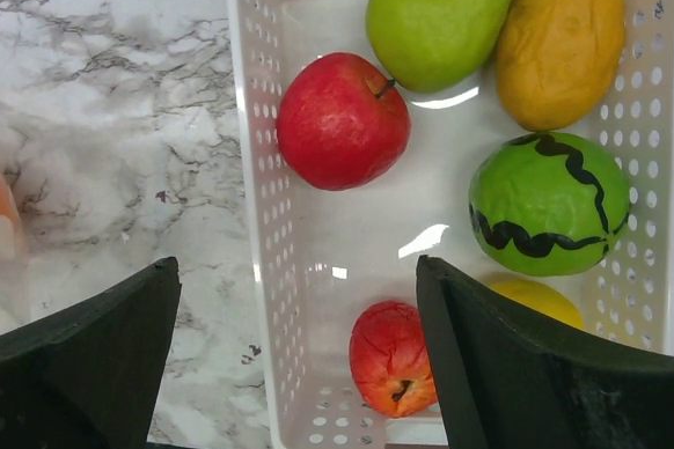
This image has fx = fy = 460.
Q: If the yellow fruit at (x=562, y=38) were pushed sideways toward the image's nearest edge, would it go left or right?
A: right
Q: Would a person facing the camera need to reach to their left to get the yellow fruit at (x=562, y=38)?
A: yes
